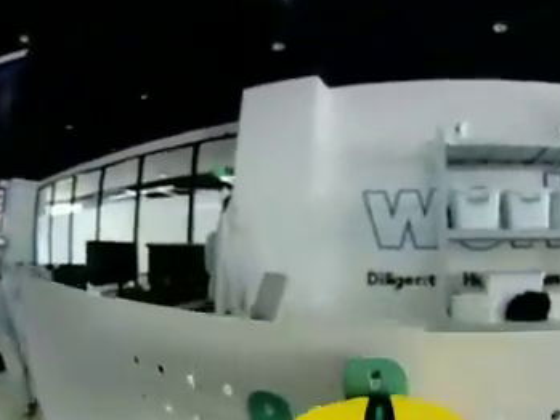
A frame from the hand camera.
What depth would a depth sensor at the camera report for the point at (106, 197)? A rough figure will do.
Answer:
16 feet.
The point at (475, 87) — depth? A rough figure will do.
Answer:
8 feet.
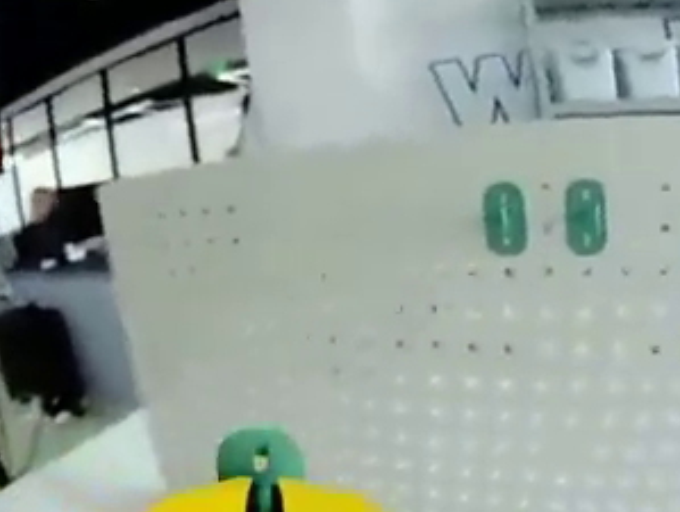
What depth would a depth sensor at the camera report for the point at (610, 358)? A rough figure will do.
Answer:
1 foot.
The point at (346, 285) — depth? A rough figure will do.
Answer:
1 foot.
